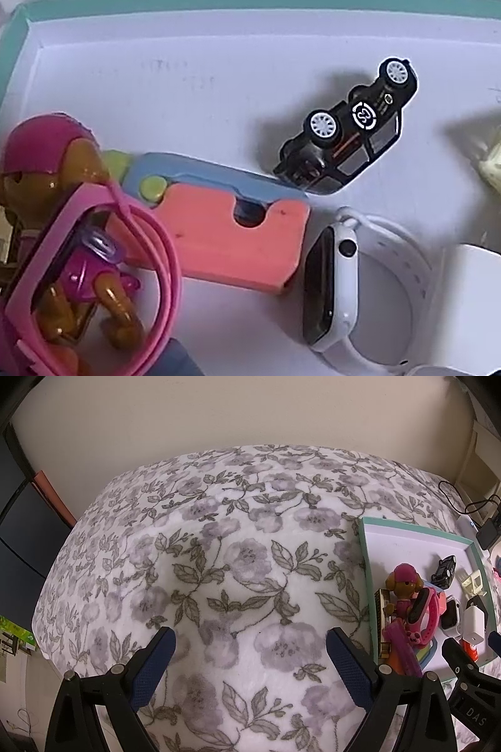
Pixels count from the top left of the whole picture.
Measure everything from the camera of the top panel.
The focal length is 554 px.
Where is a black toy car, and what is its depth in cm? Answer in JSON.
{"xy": [349, 125], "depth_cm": 20.1}
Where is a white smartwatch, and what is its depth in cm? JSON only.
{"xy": [349, 286], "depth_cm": 16.7}
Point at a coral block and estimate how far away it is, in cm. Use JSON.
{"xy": [233, 232], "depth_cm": 19.1}
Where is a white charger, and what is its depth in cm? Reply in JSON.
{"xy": [497, 304], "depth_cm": 14.9}
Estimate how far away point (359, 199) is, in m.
0.22
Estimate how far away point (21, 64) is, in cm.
24.6
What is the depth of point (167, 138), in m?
0.24
